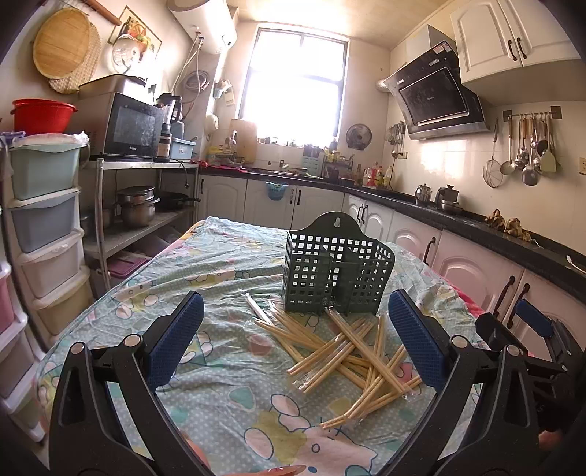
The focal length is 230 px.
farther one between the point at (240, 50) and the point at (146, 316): the point at (240, 50)
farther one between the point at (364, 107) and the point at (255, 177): the point at (364, 107)
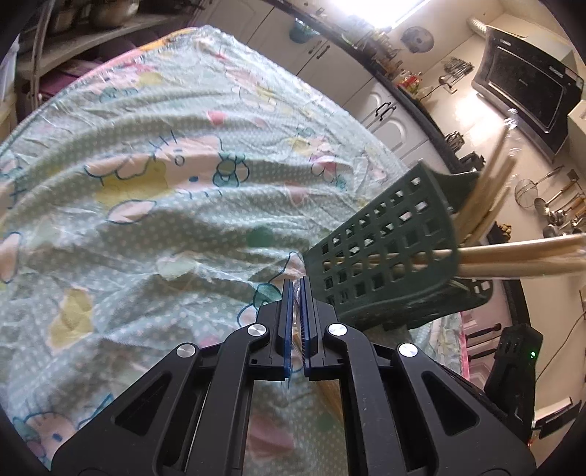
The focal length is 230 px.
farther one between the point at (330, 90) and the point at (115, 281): the point at (330, 90)
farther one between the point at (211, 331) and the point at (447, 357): the point at (447, 357)
